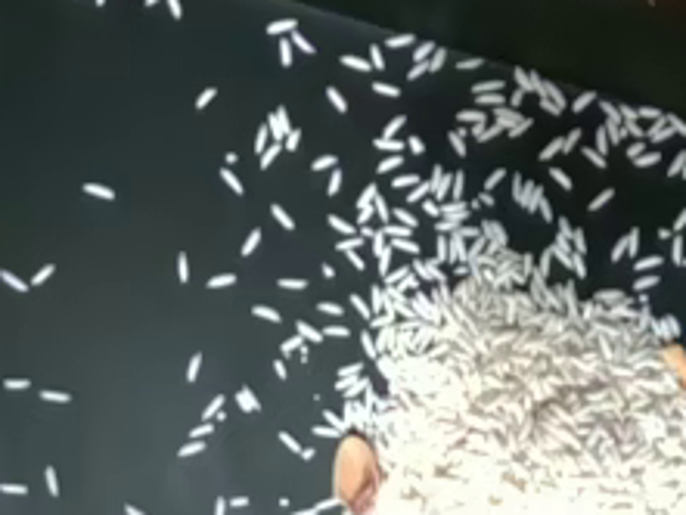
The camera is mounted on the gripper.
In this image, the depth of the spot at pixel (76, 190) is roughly 24.7 cm.
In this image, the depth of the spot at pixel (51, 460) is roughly 24.4 cm.
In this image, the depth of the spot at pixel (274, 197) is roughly 24.1 cm.
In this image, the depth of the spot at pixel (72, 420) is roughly 24.4 cm.
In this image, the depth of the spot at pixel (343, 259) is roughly 23.8 cm.
